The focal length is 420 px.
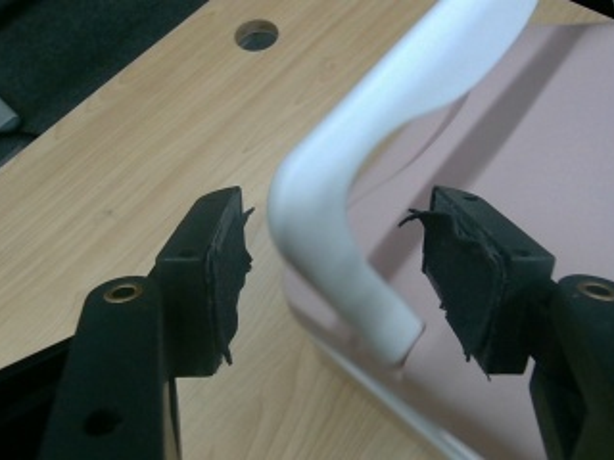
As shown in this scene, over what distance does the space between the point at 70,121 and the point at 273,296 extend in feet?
0.962

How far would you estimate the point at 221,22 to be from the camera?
0.483 meters

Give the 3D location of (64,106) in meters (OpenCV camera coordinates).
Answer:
(-0.767, -0.391, 1.312)

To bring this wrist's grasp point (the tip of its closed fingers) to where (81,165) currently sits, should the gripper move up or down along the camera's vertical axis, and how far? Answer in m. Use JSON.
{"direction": "up", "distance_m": 0.059}

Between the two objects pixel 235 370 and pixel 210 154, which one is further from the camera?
pixel 210 154

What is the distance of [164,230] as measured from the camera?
0.376m

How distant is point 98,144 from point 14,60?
1343mm

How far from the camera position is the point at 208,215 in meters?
0.097

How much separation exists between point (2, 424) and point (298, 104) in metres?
0.398

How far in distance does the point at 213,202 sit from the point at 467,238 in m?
0.061

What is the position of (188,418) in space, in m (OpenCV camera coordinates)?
(-0.088, 0.142, 0.311)

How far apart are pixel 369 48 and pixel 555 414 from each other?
0.446 metres

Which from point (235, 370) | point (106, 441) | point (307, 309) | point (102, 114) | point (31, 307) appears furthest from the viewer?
point (102, 114)

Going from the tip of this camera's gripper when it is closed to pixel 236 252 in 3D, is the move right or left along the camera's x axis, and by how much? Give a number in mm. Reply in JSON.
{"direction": "left", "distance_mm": 22}

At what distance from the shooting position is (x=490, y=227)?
0.090m

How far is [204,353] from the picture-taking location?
0.085m

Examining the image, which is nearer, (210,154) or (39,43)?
(210,154)

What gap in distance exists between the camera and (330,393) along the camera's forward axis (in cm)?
31.2

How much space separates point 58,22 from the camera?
1464mm

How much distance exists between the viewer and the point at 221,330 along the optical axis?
87mm

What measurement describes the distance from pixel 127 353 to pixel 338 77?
42.2cm

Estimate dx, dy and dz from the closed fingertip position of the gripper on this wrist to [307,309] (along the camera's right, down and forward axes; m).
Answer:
(-0.005, 0.044, 0.101)

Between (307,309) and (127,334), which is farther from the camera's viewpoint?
(307,309)

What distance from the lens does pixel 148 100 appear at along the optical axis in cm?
44.2

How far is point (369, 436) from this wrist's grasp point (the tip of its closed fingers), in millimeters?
249

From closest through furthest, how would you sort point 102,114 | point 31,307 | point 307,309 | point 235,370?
point 307,309 < point 235,370 < point 31,307 < point 102,114

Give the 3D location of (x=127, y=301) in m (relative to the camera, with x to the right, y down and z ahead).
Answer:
(-0.031, 0.012, 0.072)
